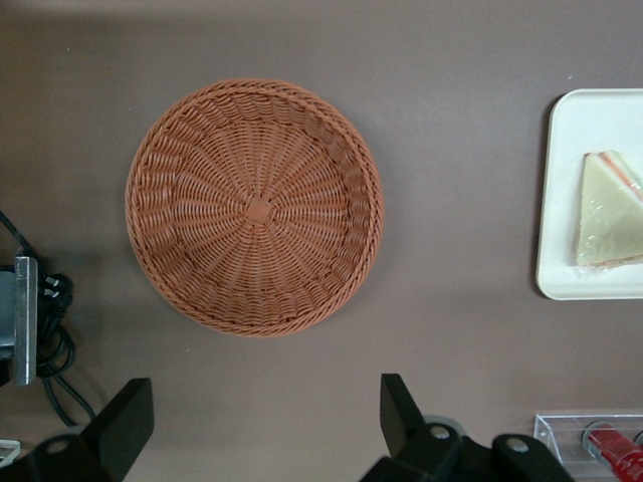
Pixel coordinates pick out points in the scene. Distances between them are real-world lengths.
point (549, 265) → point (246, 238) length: 40 cm.
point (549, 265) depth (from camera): 51 cm.
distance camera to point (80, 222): 49 cm.
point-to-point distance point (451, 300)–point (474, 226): 10 cm.
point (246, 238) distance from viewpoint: 49 cm.
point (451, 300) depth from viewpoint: 52 cm.
